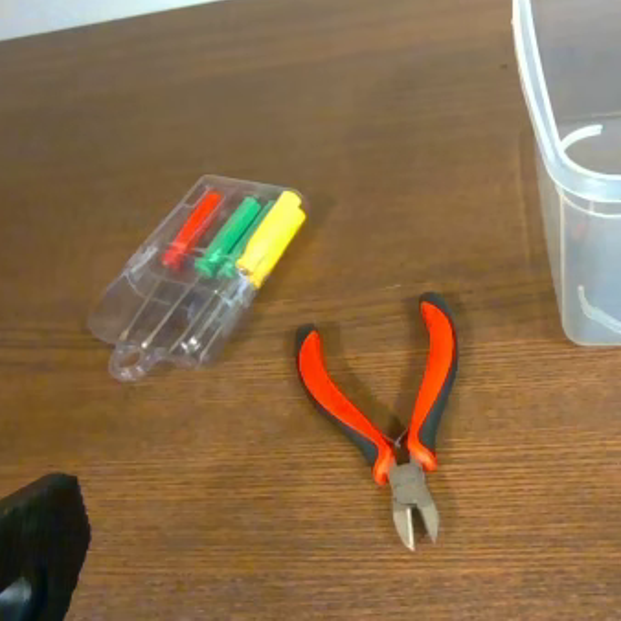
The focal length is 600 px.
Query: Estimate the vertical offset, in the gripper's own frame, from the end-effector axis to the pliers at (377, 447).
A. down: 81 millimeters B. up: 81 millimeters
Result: A.
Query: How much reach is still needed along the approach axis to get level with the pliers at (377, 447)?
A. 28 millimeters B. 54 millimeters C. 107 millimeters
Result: C.
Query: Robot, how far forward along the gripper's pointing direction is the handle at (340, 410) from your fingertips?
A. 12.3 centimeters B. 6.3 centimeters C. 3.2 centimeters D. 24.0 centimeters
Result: A.
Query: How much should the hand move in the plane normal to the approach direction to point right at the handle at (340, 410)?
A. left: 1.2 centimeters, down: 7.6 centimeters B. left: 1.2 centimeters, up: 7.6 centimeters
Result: A.
